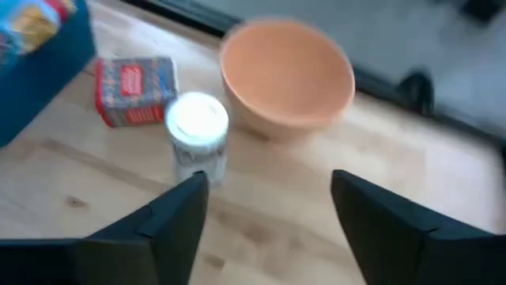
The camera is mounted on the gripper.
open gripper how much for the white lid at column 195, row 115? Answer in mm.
45 mm

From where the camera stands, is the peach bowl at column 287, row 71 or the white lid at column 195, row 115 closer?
the white lid

